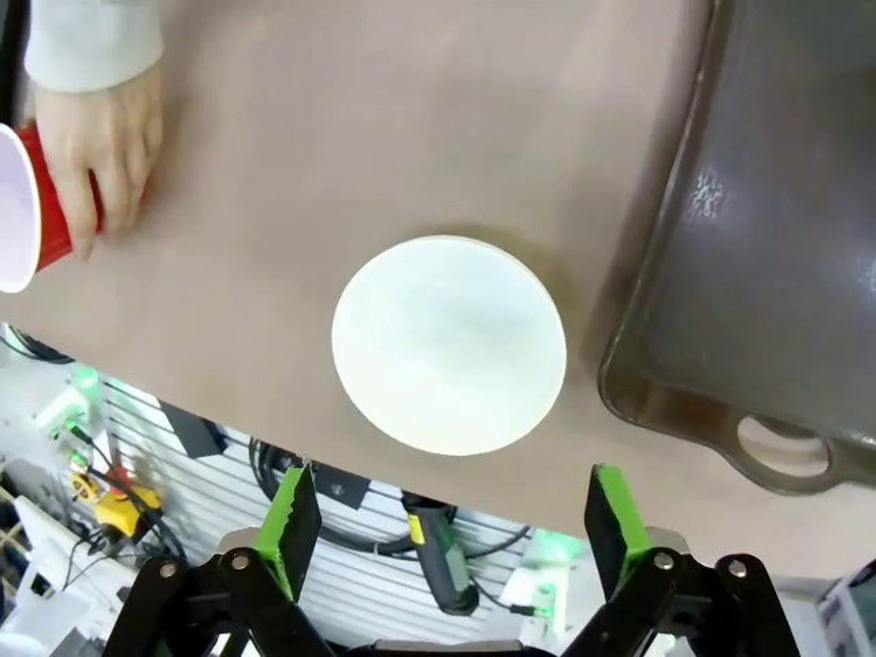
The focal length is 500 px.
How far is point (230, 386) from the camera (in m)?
0.33
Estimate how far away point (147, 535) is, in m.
0.63
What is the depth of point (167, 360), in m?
0.33
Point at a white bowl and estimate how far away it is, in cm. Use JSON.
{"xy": [451, 344], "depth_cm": 23.9}
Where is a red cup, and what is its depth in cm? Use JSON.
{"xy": [52, 205], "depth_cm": 19.5}
